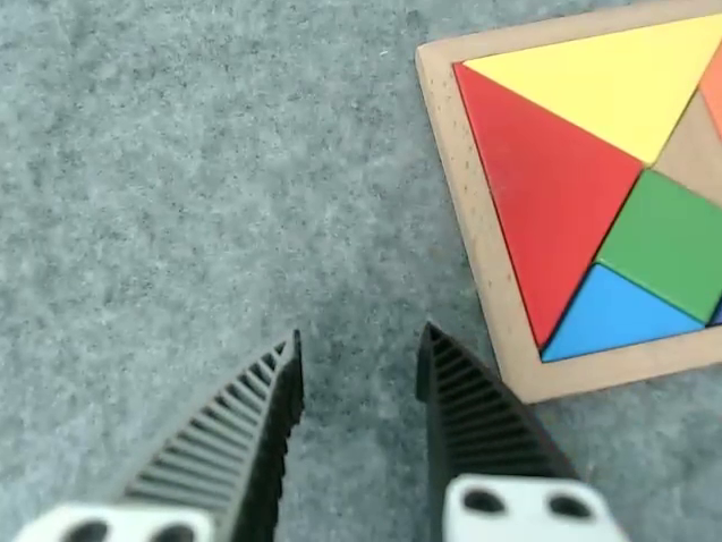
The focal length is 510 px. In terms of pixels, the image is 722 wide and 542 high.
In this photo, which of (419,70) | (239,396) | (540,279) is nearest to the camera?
(239,396)

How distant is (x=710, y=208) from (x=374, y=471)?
0.396 feet

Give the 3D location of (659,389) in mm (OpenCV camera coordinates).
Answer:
(81, 32, 140)

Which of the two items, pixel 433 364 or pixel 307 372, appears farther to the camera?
pixel 307 372

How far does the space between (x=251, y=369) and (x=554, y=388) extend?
0.267 ft

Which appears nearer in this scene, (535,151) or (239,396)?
(239,396)

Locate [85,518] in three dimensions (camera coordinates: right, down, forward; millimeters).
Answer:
(-38, 34, 70)

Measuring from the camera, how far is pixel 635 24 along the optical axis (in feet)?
0.54

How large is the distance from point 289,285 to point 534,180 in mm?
79

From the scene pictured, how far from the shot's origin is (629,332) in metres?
0.14

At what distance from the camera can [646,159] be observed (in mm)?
152

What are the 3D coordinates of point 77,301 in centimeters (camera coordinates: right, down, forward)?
(-8.5, 0.9, 15.5)

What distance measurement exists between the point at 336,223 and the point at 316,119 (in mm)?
37

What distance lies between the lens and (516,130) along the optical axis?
156 millimetres

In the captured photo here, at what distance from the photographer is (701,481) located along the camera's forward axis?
0.443 feet

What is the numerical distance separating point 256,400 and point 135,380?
0.07 m

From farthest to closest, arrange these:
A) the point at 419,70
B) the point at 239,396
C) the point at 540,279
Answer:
the point at 419,70
the point at 540,279
the point at 239,396

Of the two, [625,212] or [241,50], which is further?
[241,50]

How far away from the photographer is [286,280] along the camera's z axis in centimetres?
15.6

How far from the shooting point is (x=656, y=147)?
0.15 metres

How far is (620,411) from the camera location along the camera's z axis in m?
0.14

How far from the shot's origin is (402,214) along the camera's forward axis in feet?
0.52

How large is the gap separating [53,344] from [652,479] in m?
0.17
